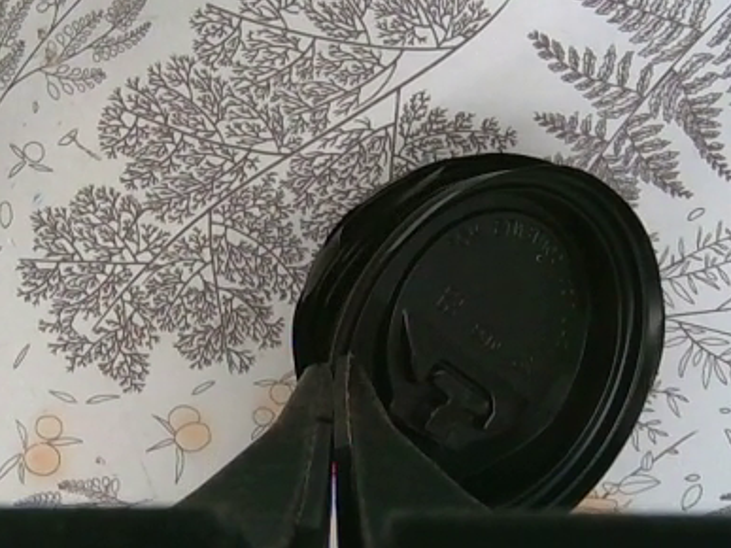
Question: What is the Euclidean distance between pixel x=301, y=259 and pixel x=524, y=180? In centimeters, please. Number only.
Answer: 6.9

Question: What's the camera depth reading for pixel x=645, y=82? In centimeters, please. Number only.
Answer: 19.9

Question: How far off is pixel x=524, y=180 from whoever took this picture? In centimeters, please. Number only.
Answer: 16.9

Question: What's the distance to pixel x=70, y=70 from the camera position? In centimeters, please. Number only.
Answer: 19.8

Question: Find the distance between pixel x=269, y=188 and pixel x=244, y=288. In centimeters, please. Number only.
Answer: 2.9

Question: how far away is pixel x=244, y=288 from the camera in this shot
In centimeters, please. Number only.
Answer: 21.1

